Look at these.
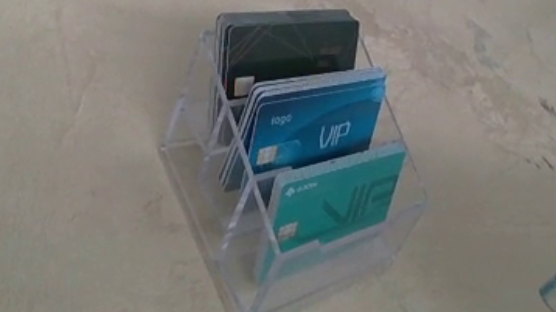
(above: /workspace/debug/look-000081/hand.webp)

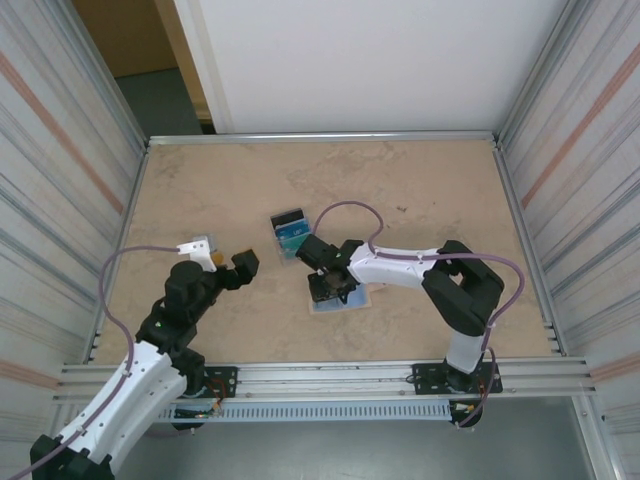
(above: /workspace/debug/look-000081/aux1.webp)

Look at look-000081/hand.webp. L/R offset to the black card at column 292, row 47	1.9 centimeters to the right
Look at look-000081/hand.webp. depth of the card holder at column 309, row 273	27.8 centimeters
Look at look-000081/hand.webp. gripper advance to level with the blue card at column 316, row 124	17.9 centimeters
